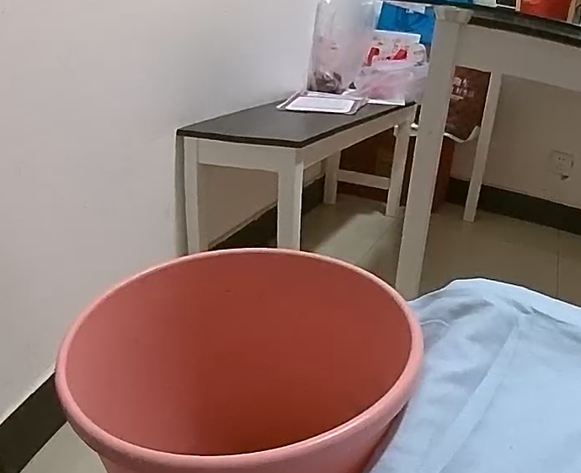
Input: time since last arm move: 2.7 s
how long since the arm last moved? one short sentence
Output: The arm last moved 2.7 s ago.
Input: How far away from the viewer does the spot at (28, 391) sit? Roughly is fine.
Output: Approximately 34 in
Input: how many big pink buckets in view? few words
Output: Just one
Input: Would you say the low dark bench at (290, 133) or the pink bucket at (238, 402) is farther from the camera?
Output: The low dark bench
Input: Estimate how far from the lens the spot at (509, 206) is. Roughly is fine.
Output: Approximately 76 in
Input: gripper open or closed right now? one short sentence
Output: Can't tell, no gripper is visible in the photo.
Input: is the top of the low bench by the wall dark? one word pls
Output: Yes
